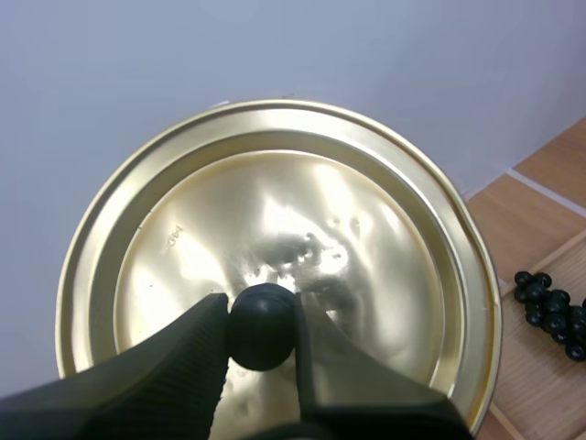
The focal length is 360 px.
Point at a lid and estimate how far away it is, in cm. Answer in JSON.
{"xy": [302, 196], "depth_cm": 15.1}
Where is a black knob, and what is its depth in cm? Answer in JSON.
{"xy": [261, 321], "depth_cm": 11.9}
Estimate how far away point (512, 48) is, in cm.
43.1
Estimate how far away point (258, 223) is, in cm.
15.1
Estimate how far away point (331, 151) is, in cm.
14.8
